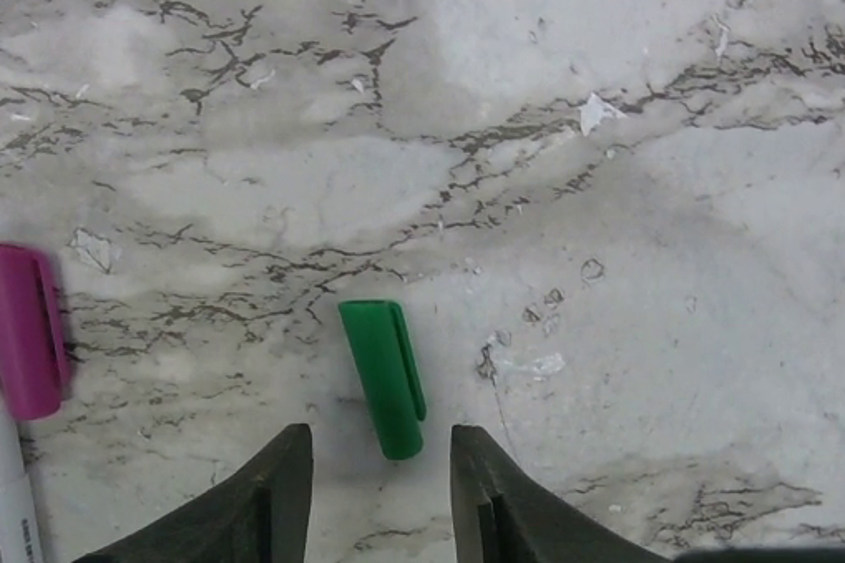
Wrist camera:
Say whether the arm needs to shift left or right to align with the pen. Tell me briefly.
I'd say left.

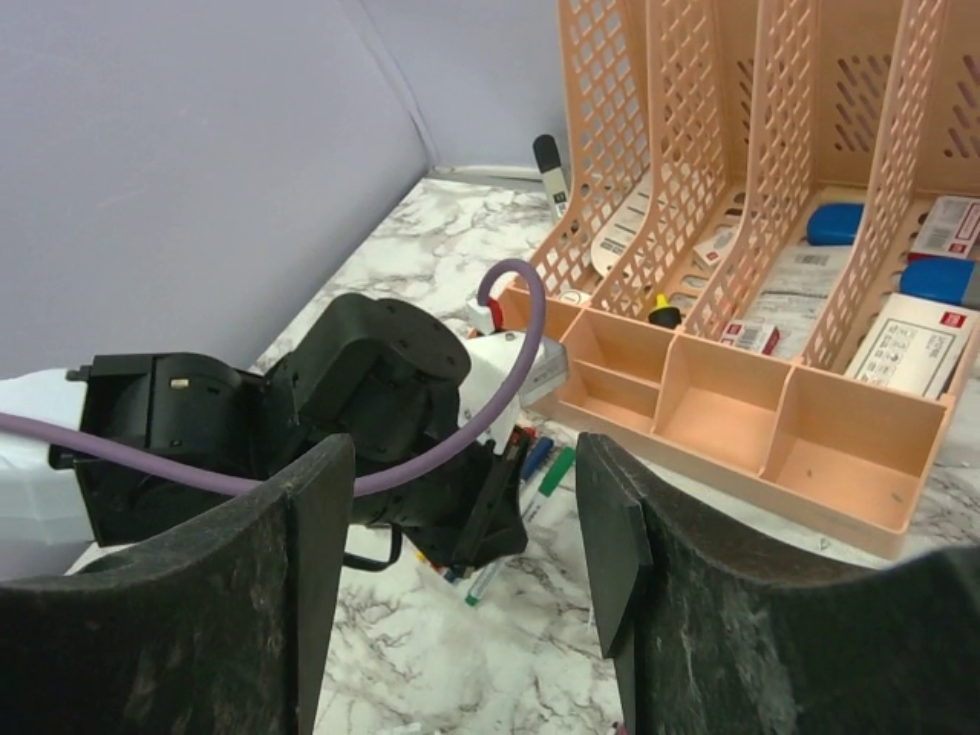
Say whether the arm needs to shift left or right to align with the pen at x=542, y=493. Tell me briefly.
I'd say right.

